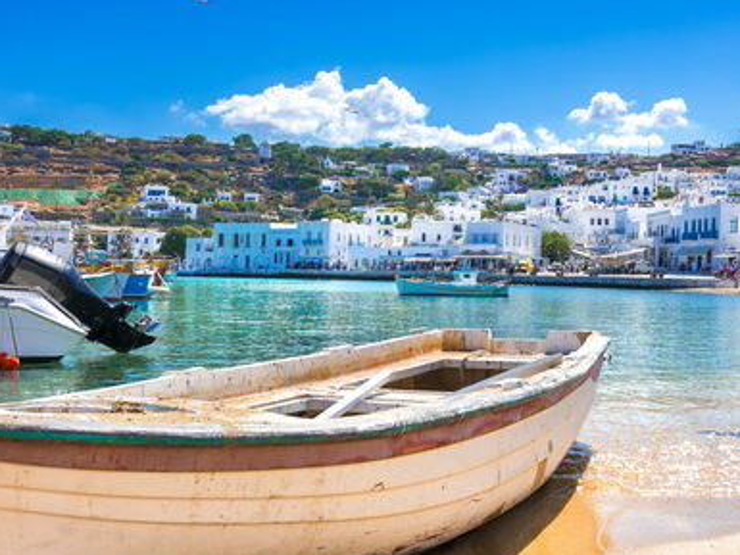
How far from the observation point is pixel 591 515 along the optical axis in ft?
20.0

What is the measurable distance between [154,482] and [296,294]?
52511mm

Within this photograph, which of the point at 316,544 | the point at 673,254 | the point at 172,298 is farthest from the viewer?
the point at 673,254

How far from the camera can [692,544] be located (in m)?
5.32

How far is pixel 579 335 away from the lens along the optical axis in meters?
8.89

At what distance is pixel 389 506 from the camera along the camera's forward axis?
14.0 ft

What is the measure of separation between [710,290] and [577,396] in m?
51.9

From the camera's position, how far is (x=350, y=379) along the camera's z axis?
23.8ft

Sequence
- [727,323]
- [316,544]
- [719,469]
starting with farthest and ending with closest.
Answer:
[727,323] → [719,469] → [316,544]

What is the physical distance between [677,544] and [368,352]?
377cm

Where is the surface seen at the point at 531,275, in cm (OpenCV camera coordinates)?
(1548, -12, 7399)

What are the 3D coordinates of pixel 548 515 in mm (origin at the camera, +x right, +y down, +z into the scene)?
(1418, 1890, 6068)

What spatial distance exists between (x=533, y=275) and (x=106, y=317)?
60095 millimetres

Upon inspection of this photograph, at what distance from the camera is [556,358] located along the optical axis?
7288 mm

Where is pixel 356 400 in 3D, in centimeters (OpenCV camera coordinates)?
(-8, 87, 558)

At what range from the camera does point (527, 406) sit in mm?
5253

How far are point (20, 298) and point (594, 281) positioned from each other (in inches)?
2240

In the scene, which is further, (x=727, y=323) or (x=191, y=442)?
(x=727, y=323)

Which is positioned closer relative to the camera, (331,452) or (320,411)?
(331,452)

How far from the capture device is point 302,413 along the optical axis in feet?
20.3

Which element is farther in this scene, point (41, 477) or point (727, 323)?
point (727, 323)

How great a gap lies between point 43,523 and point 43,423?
19.1 inches

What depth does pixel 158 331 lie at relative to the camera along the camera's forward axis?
25481mm
